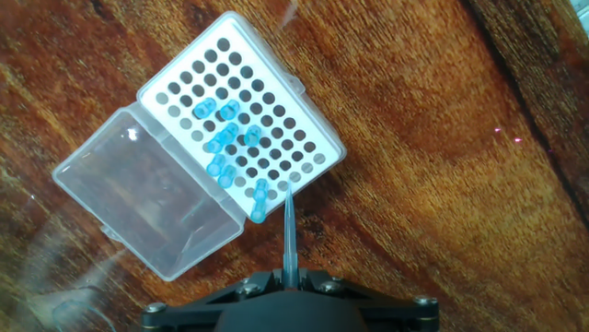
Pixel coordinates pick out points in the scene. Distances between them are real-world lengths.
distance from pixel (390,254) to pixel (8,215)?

Approximately 33.0cm

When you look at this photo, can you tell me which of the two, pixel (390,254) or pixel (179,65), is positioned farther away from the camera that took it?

Pixel (390,254)

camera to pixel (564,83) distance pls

Approximately 31.7cm

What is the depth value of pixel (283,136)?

Approximately 27.4cm

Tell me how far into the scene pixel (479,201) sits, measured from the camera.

Approximately 35.0cm

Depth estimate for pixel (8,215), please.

Approximately 35.5cm

